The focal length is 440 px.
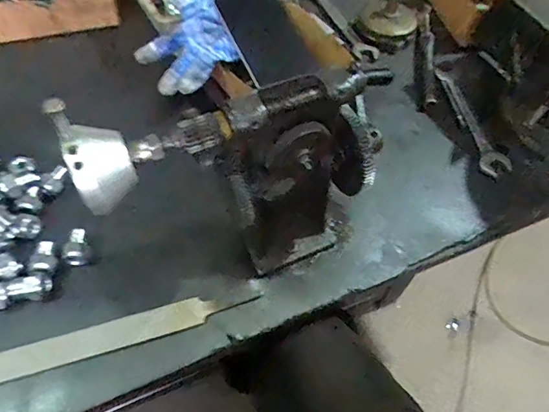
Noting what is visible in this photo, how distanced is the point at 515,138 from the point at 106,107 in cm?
51.3

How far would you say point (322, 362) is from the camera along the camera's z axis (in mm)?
404

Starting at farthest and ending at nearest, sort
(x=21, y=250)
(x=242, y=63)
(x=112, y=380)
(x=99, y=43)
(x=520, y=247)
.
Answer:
(x=520, y=247)
(x=99, y=43)
(x=242, y=63)
(x=21, y=250)
(x=112, y=380)

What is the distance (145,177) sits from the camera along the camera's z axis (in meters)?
0.405

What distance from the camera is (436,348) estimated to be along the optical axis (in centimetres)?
101.1

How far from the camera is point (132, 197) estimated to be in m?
0.404

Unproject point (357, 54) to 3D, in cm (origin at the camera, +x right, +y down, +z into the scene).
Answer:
(10.7, -19.7, 56.9)

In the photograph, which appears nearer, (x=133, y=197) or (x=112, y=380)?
(x=112, y=380)

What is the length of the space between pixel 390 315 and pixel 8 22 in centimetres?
89.1

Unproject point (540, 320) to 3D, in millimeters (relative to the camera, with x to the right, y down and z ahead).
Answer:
(639, 274, 1049)

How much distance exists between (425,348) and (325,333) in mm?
707

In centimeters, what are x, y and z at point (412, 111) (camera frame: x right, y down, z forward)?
(16.3, -11.2, 51.9)

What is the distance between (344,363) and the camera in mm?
407

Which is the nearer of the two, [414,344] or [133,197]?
[133,197]

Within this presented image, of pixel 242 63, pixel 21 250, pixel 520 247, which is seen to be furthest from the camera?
pixel 520 247

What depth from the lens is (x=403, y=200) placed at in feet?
1.506

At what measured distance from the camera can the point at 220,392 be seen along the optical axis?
2.525ft

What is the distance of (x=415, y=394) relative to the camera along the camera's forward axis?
1.006 meters

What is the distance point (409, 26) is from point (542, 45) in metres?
0.181

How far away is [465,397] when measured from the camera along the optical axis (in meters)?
1.007

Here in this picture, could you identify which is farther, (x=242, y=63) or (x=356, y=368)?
(x=242, y=63)

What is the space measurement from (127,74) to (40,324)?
0.343 meters

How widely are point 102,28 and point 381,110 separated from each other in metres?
0.369
